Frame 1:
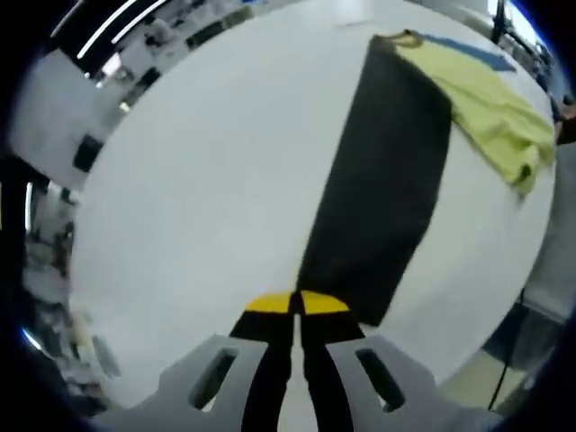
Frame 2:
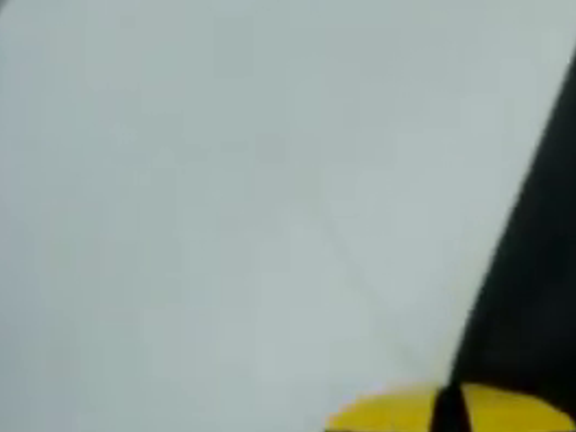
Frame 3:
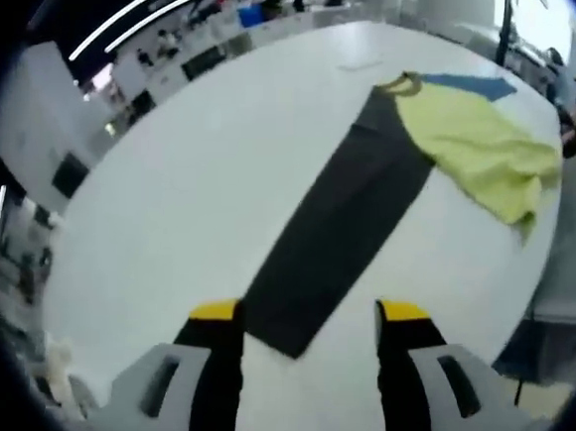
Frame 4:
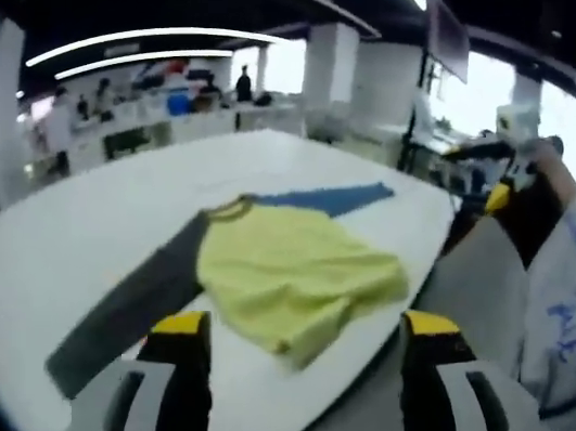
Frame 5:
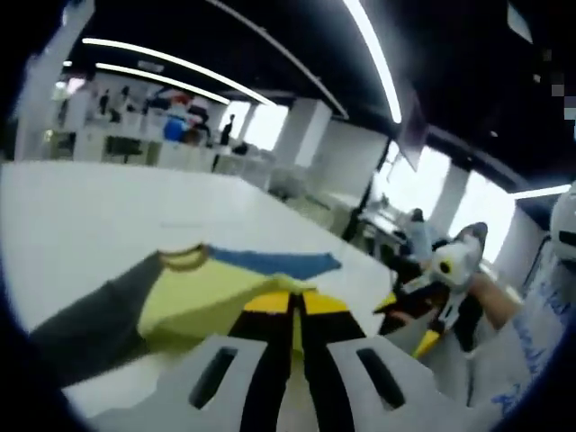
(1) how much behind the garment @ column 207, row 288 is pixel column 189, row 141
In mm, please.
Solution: 1774
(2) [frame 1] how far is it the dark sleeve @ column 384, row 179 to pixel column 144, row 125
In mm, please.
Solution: 606
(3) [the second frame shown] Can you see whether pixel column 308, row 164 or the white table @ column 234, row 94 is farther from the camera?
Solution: white table @ column 234, row 94
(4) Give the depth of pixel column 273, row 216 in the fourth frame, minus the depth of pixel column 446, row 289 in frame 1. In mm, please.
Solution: 399
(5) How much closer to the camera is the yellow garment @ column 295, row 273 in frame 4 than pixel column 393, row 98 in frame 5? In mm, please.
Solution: 2010
